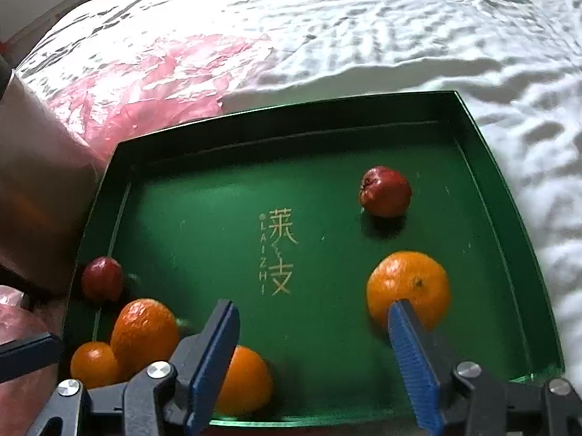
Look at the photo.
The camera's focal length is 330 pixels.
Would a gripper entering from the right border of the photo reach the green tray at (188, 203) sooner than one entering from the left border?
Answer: no
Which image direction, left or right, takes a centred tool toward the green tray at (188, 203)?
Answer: left
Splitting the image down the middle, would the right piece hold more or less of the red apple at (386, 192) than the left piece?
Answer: more
